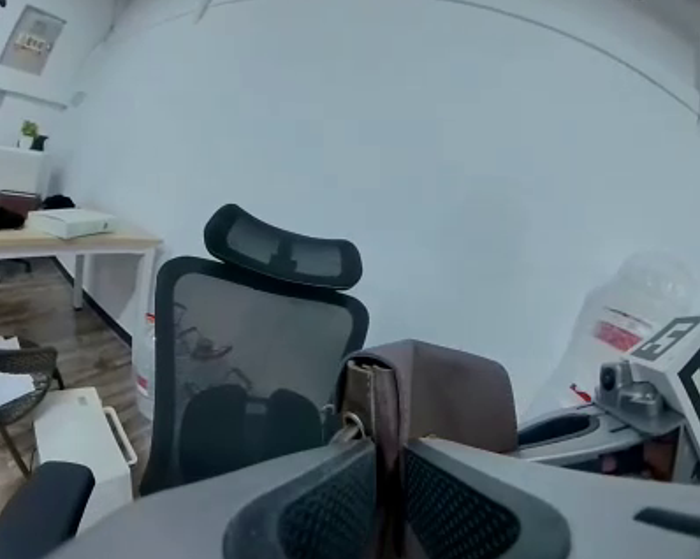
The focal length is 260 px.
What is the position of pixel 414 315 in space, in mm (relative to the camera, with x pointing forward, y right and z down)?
(859, 213, 119)

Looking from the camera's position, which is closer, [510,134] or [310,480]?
[310,480]

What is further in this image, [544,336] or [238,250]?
[544,336]

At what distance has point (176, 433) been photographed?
442 millimetres

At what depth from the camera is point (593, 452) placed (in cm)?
9.3

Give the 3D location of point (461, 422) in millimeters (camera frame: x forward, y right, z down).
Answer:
(129, 63, 82)

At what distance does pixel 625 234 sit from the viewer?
62.3 centimetres

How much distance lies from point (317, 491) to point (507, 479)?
0.059 metres

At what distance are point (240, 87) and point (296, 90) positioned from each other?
1.023 feet

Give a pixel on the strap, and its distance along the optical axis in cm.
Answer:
(386,445), 9.6 cm

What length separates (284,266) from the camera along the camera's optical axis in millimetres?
606

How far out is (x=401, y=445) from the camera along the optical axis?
0.314ft

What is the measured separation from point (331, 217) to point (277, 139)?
0.404 m

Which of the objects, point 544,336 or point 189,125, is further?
point 189,125

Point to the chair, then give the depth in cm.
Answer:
[250,366], 56.2 cm

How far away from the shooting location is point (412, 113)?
2.741 ft

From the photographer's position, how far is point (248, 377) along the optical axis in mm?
551

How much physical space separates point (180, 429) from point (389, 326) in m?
0.669

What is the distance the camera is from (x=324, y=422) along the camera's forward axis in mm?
587
